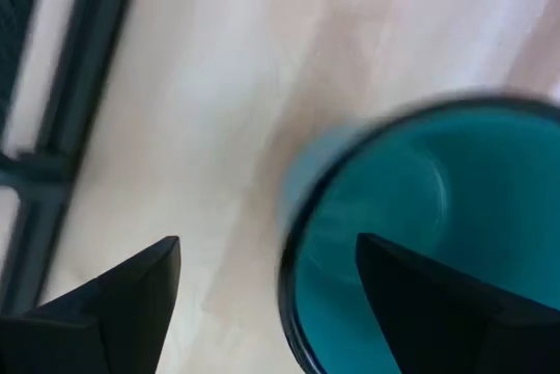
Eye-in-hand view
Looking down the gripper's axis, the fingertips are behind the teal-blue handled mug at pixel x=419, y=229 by 7.1 cm.
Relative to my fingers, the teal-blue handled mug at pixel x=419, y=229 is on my right.
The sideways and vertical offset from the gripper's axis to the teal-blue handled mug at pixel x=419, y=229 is 9.2 cm right and 2.8 cm down.
